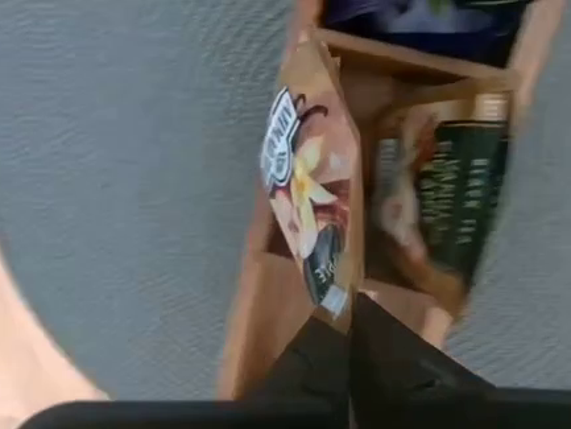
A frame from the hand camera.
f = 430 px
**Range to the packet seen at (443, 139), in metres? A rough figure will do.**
Estimated at 0.12 metres.

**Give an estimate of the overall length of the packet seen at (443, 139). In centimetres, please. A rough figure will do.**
Somewhere around 6 centimetres.

